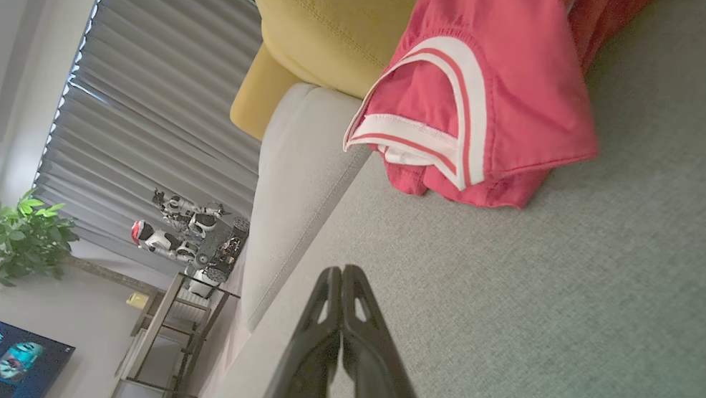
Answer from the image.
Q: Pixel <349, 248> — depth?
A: 13.2 in
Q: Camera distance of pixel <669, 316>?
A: 4.7 in
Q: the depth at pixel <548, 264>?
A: 6.5 in
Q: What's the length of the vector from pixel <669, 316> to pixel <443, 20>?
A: 7.9 in
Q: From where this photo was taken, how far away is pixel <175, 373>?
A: 99.1 in
